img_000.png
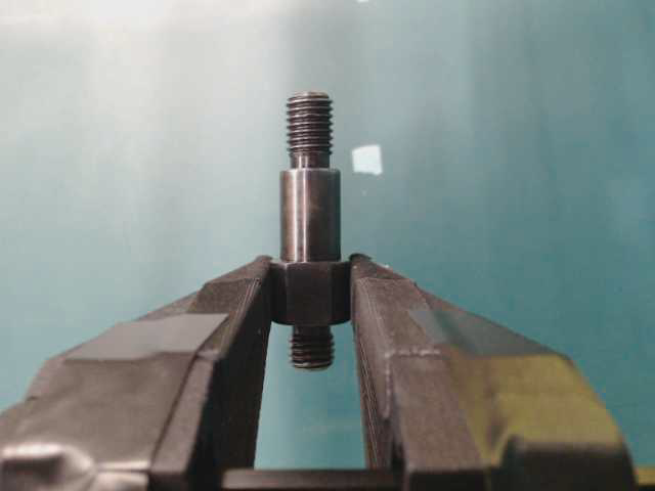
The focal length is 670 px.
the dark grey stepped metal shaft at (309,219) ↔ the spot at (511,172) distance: 15.0cm
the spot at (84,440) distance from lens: 6.5cm
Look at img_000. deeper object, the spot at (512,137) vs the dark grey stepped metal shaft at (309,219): the spot at (512,137)
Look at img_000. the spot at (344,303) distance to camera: 15.4cm
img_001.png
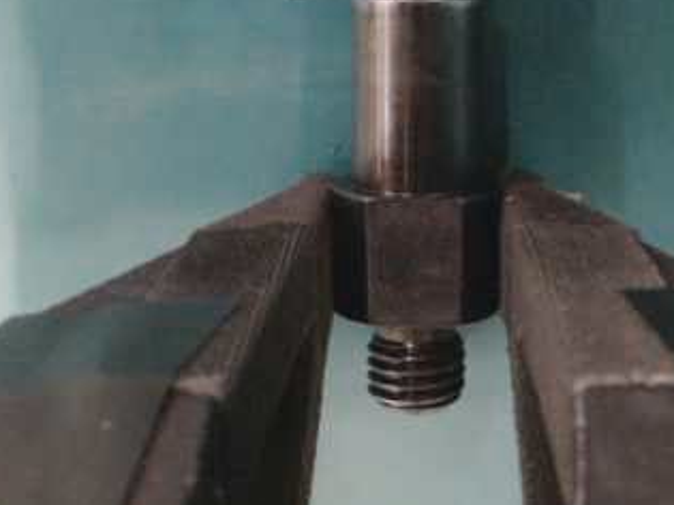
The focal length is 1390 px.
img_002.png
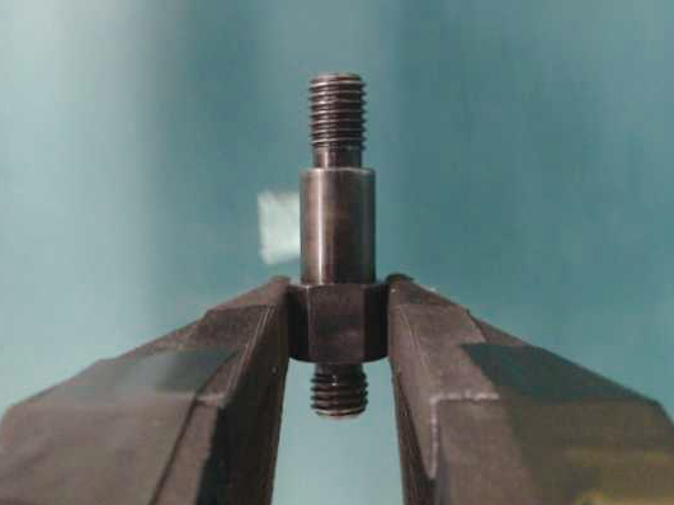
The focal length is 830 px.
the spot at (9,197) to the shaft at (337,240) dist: 11.8cm
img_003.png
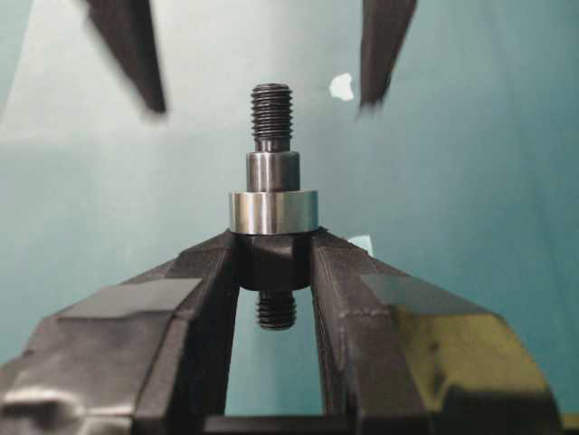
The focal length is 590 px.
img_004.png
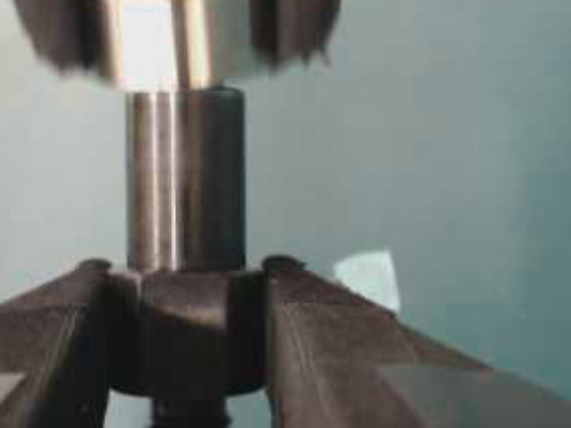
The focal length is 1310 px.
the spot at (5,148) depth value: 27.9cm
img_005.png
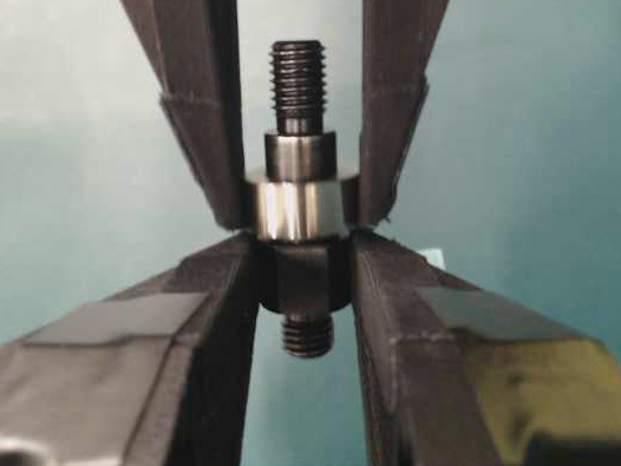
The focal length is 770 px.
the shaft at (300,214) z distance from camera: 15.1cm
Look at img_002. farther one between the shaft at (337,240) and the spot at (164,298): the spot at (164,298)
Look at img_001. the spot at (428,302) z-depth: 16.6cm
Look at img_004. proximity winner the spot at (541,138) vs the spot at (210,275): the spot at (210,275)
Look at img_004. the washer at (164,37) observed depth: 15.6cm
